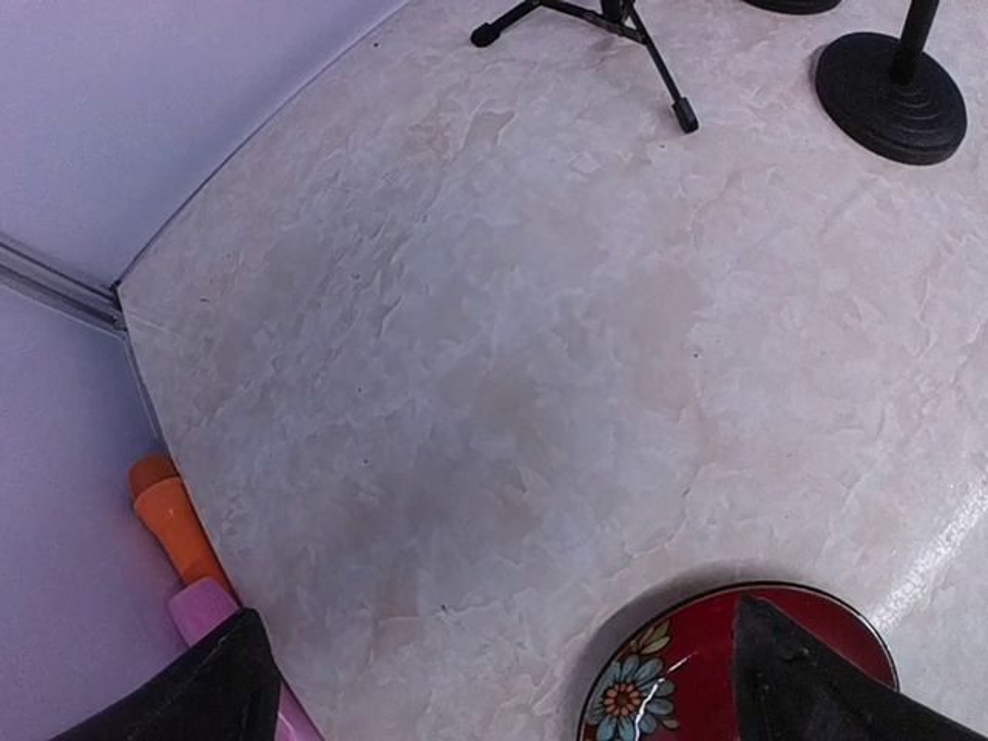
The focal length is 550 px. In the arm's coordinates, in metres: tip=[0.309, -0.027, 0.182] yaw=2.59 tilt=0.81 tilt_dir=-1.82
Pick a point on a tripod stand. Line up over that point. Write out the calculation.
Tripod stand: at (609, 22)
Where the gripper would land: (609, 574)
Error right in the image ~ 0.042 m
Error up in the image ~ 0.346 m
Image right, in the arm's axes = (cos(yaw), sin(yaw)) = (cos(2.59), sin(2.59)) = (-0.852, 0.524)
Image up, in the arm's axes = (-sin(yaw), cos(yaw)) = (-0.524, -0.852)
Move = error right * image right + error up * image up = 0.042 * (-0.852, 0.524) + 0.346 * (-0.524, -0.852) = (-0.217, -0.273) m
New position = tip + move = (0.309, -0.027) + (-0.217, -0.273) = (0.092, -0.300) m
Length of the move = sqrt((-0.217)**2 + (-0.273)**2) = 0.349 m
Lined up to begin with (within 0.02 m)? 0.349 >= 0.02, so no
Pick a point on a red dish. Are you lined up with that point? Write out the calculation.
Red dish: at (664, 687)
Where the gripper would land: (609, 574)
Error right in the image ~ 0.027 m
Error up in the image ~ -0.059 m
Image right, in the arm's axes = (cos(yaw), sin(yaw)) = (cos(2.59), sin(2.59)) = (-0.852, 0.524)
Image up, in the arm's axes = (-sin(yaw), cos(yaw)) = (-0.524, -0.852)
Move = error right * image right + error up * image up = 0.027 * (-0.852, 0.524) + (-0.059) * (-0.524, -0.852) = (0.008, 0.064) m
New position = tip + move = (0.309, -0.027) + (0.008, 0.064) = (0.317, 0.037) m
Length of the move = sqrt(0.008**2 + 0.064**2) = 0.064 m
Lined up (within 0.02 m)? 0.064 >= 0.02, so no
